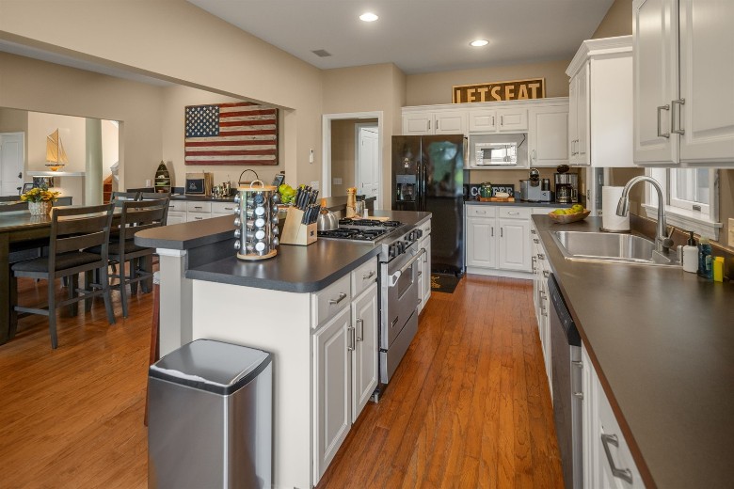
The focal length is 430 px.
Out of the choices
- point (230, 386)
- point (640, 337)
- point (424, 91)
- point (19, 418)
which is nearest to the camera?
point (640, 337)

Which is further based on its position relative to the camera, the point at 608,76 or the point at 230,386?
the point at 608,76

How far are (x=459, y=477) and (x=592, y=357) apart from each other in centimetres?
107

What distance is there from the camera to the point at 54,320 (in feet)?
10.4

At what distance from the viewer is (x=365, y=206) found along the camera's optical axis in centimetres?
386

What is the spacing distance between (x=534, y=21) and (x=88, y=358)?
4799 millimetres

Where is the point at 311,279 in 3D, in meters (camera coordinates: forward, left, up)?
(1.61, 0.21, -0.13)

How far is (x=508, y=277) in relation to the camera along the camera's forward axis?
5.44 m

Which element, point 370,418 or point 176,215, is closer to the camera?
point 370,418

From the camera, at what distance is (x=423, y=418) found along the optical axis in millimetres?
2279

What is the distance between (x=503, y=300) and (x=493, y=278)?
0.97 metres

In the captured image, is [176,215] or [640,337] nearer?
[640,337]

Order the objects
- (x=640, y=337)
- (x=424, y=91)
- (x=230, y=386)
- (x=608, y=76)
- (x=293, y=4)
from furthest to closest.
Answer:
1. (x=424, y=91)
2. (x=293, y=4)
3. (x=608, y=76)
4. (x=230, y=386)
5. (x=640, y=337)

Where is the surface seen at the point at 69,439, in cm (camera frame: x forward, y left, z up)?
(208, 145, -95)

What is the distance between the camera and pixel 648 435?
70 centimetres

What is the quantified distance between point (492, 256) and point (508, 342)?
7.37ft

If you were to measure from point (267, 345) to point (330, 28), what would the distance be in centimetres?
372

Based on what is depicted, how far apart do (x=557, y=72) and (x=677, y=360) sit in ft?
17.9

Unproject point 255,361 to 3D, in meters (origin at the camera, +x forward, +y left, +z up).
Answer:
(1.56, 0.41, -0.43)

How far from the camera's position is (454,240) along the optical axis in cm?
542

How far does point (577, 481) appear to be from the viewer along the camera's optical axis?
1339 mm

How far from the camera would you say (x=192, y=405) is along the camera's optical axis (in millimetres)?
1452

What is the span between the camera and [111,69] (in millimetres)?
5746
